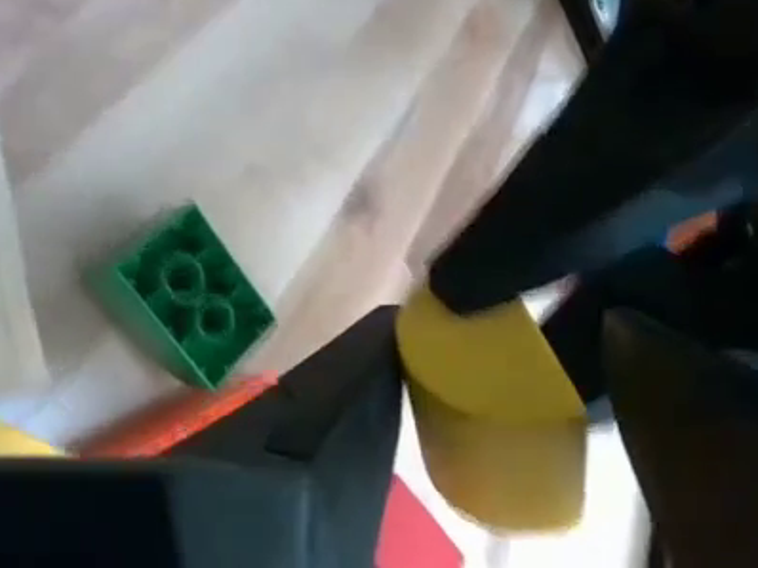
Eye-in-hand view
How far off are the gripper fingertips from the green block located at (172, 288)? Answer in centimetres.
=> 11.6
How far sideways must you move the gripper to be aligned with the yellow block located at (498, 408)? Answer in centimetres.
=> left: 0.5
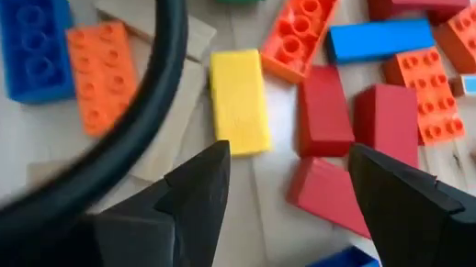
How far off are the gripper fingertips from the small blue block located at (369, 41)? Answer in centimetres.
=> 12.9
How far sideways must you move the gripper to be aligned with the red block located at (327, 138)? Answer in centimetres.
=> right: 2.6
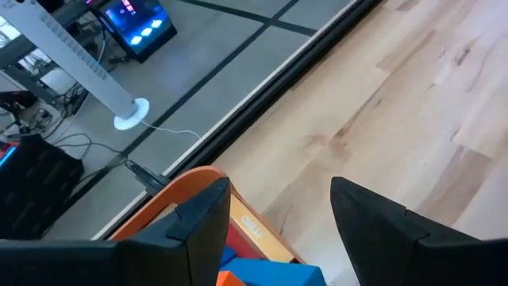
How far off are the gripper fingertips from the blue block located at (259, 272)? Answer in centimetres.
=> 8.4
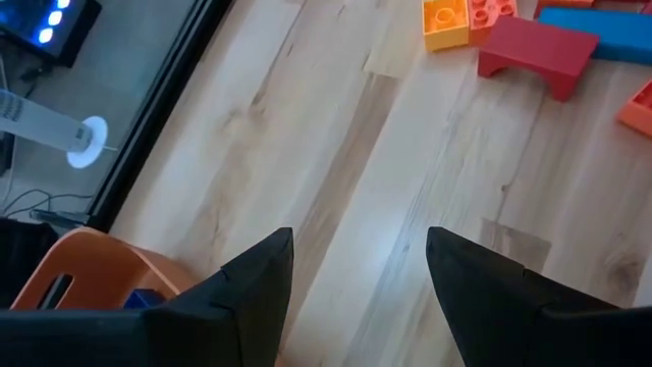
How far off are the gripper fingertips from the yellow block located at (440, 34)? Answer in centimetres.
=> 19.7
